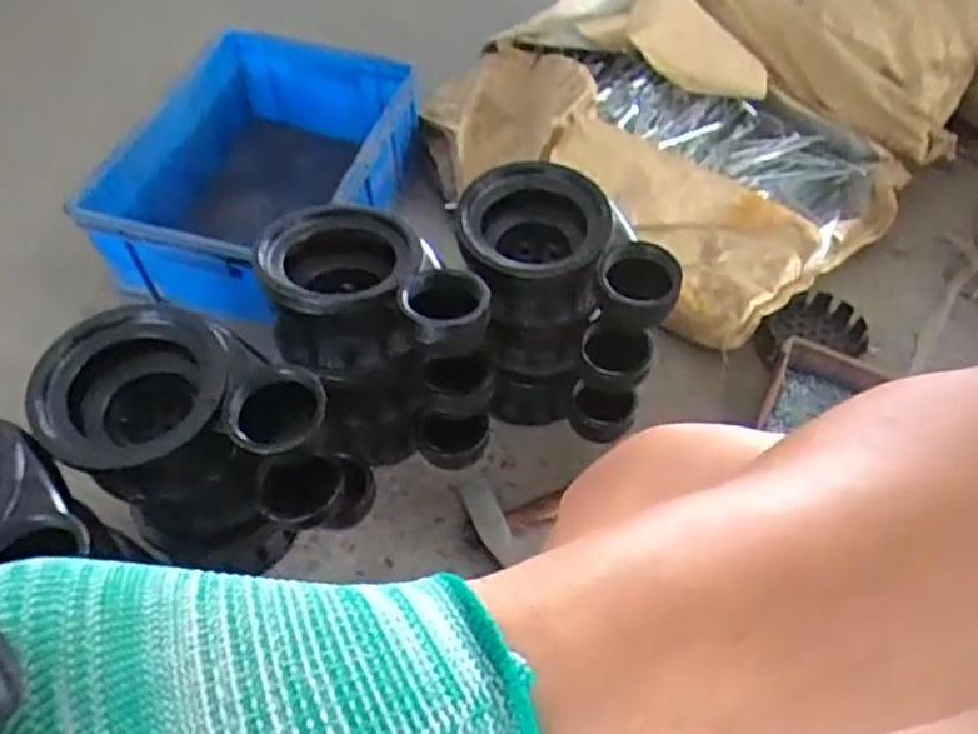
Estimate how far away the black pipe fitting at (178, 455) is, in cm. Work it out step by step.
Edges: (105, 310), (346, 527)
Actual size ≈ 28.7 cm
Size in pixels = √((346 - 105)² + (527 - 310)²) = 324 px
Focal length ≈ 780 px
Distance = focal length × actual size / size in pixels = 780 × 28.7 / 324 = 69.1 cm
